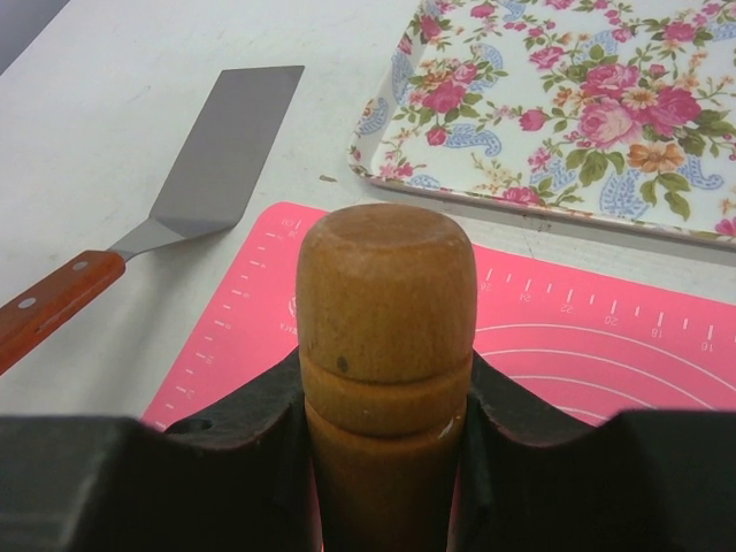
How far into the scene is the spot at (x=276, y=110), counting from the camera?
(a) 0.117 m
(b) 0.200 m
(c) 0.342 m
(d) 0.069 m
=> c
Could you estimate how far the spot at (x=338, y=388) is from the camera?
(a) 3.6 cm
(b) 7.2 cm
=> b
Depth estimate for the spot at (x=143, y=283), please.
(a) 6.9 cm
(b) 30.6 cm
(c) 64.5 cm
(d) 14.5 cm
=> b
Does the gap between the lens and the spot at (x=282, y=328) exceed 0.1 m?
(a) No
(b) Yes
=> b
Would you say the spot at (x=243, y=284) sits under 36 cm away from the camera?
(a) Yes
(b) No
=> a
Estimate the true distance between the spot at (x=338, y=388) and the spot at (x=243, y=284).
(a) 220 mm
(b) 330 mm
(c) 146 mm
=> a
